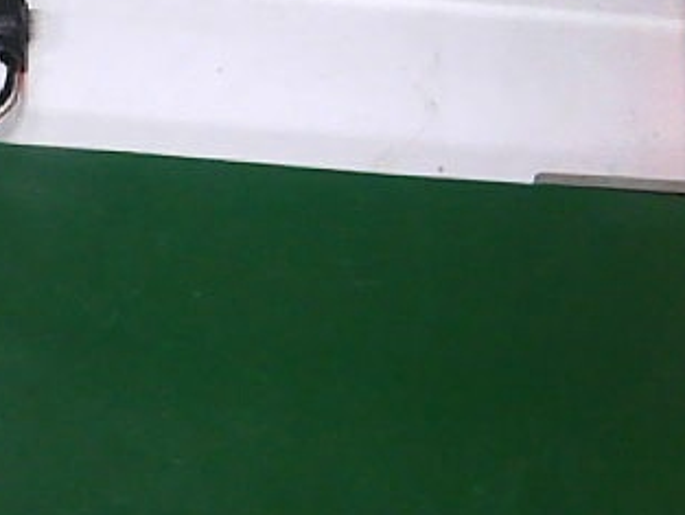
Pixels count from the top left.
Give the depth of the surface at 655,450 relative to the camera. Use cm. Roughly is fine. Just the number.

31

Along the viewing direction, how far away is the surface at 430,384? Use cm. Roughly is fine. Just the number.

32

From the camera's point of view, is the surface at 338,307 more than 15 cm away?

yes

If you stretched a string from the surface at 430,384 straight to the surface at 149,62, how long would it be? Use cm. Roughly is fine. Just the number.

23

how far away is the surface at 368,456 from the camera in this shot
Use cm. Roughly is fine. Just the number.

31

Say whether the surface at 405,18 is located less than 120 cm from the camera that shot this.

yes

